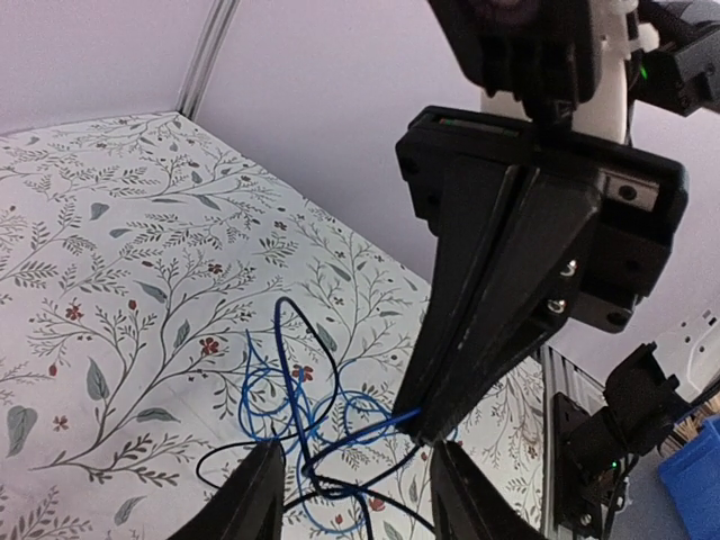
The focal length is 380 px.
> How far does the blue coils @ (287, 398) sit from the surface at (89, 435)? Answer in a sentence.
Measured in 3D, the distance from the surface at (89, 435) to the blue coils @ (287, 398) is 0.141 m.
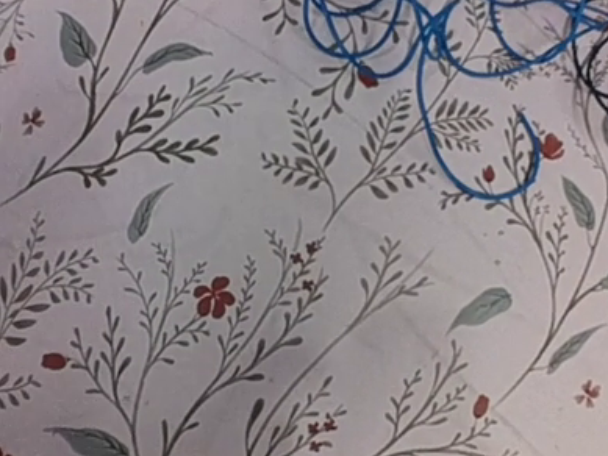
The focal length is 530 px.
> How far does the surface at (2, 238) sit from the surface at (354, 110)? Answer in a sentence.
Measured in 3D, the distance from the surface at (354, 110) to the surface at (2, 238) is 0.142 m.
